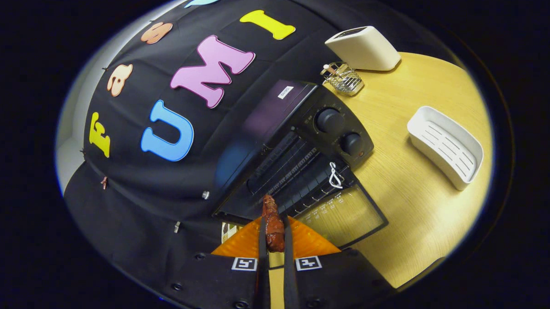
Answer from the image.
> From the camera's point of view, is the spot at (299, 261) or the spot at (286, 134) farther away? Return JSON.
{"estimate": "spot at (286, 134)"}
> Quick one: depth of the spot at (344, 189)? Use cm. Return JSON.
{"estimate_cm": 26.2}
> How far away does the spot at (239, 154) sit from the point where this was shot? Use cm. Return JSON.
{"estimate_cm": 24.7}
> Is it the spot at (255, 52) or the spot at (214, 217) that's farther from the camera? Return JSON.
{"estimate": "spot at (255, 52)"}
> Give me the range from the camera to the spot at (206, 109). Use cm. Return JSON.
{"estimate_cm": 63.9}
